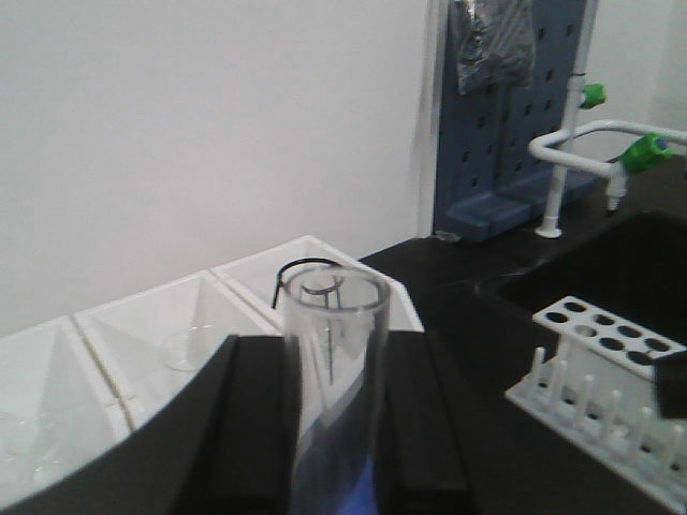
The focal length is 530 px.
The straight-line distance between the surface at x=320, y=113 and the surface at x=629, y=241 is 27.6 inches.
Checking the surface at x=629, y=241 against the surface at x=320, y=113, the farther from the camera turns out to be the surface at x=629, y=241.
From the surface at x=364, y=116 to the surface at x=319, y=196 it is 5.6 inches.
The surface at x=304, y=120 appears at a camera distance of 29.9 inches.
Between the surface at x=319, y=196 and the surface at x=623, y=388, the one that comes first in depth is the surface at x=623, y=388.
